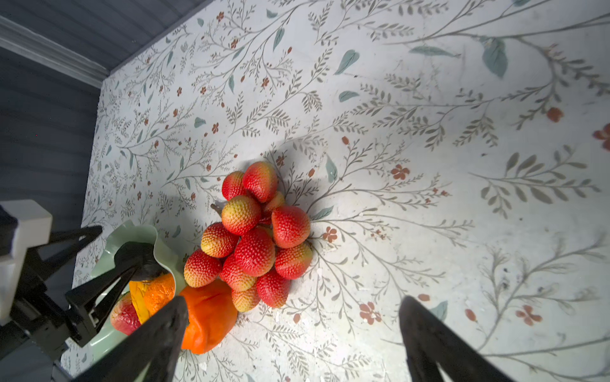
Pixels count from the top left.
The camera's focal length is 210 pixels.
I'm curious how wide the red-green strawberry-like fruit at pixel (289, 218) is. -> 0.035 m
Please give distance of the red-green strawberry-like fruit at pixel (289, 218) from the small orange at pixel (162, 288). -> 0.203 m
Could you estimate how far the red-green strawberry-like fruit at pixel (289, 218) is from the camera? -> 0.198 m
